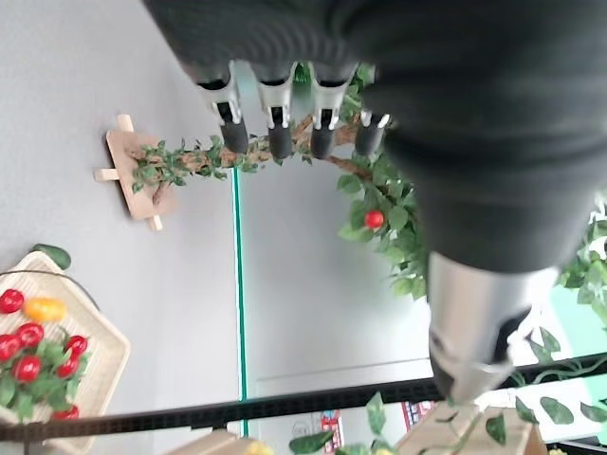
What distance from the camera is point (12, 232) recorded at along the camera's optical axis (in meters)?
0.639

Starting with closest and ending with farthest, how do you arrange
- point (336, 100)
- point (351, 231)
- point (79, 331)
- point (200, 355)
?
point (336, 100) < point (79, 331) < point (351, 231) < point (200, 355)

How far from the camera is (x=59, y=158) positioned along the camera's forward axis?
2.595ft

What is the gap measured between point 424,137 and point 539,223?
0.089ft

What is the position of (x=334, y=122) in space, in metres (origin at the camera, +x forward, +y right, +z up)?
(0.161, 0.013, 0.066)

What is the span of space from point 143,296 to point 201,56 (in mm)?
1003

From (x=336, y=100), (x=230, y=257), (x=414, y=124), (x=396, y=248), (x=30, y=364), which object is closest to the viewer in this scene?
(x=414, y=124)

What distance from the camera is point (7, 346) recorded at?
49.2 cm

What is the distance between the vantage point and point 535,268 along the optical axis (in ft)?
0.202

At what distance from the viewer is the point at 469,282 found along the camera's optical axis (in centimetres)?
6.9

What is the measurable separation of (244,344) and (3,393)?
956 mm

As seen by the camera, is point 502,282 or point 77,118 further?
point 77,118

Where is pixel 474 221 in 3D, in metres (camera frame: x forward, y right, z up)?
(0.062, 0.034, 0.005)

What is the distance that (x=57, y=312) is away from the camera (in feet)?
1.931

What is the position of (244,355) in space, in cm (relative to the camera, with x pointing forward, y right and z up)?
(135.5, -30.0, -50.9)

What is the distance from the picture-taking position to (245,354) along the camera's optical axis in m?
1.356

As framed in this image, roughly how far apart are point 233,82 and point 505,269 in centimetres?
11.0

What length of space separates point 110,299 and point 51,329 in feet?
0.765

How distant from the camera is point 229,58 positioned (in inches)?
3.23

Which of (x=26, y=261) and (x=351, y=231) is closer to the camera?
(x=26, y=261)

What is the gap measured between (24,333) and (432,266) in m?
0.716

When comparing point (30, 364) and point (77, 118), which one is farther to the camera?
point (77, 118)

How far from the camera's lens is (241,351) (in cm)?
137.0
